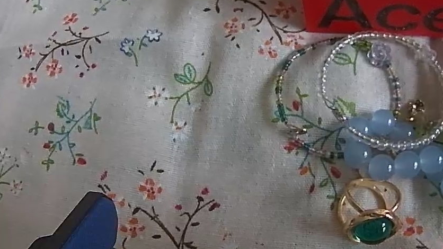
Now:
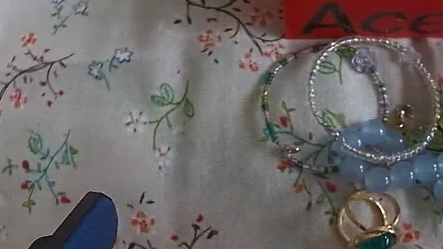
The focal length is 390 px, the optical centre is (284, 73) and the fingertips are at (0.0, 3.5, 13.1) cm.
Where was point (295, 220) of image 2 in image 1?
[296, 200]
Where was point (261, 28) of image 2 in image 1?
[284, 20]
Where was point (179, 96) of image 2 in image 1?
[200, 76]
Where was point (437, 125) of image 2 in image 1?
out of view
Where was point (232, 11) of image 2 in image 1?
[258, 3]
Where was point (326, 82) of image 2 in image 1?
[340, 72]
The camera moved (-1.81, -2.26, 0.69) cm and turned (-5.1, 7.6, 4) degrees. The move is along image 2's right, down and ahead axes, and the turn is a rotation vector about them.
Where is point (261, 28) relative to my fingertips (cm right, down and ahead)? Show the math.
Match in image 1: (284, 20)
Lens distortion: small
Without the rotation = (284, 20) rotated by (5.1, -7.6, -4) degrees = (226, -15)
Parallax in y = -15 - 28 = -43 px
Pixels from centre = -15 - 73 = -88 px
Depth = (focal length · move down - pixels from centre · move ahead) / parallax = (390 · (-2.26) - (-88) · 0.69) / (-43) = (-881.4 - (-60.72)) / (-43) = -820.68 / (-43) = 19.1 cm
Right of the camera = (x - centre x) · depth / focal length = (261 - 284) · 19.1 / 390 = -1.1 cm
Down from the camera = (y - centre y) · depth / focal length = (28 - 73) · 19.1 / 390 = -2.2 cm
From the fingertips = (right, down, depth) - fingertips = (-1.1, -2.2, 19.1) - (0.0, 3.5, 13.1) = (-1.1, -5.7, 6.0) cm
Is that point where the fingertips would close? no
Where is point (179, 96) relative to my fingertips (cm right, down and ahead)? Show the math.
Match in image 1: (200, 76)
Lens distortion: small
Without the rotation = (200, 76) rotated by (5.1, -7.6, -4) degrees = (143, 49)
Parallax in y = 49 - 96 = -47 px
Pixels from centre = 49 - 73 = -24 px
Depth = (focal length · move down - pixels from centre · move ahead) / parallax = (390 · (-2.26) - (-24) · 0.69) / (-47) = (-881.4 - (-16.56)) / (-47) = -864.84 / (-47) = 18.4 cm
Right of the camera = (x - centre x) · depth / focal length = (179 - 284) · 18.4 / 390 = -5.0 cm
Down from the camera = (y - centre y) · depth / focal length = (96 - 73) · 18.4 / 390 = 1.1 cm
From the fingertips = (right, down, depth) - fingertips = (-5.0, 1.1, 18.4) - (0.0, 3.5, 13.1) = (-5.0, -2.4, 5.3) cm
Is that point where the fingertips would close? no
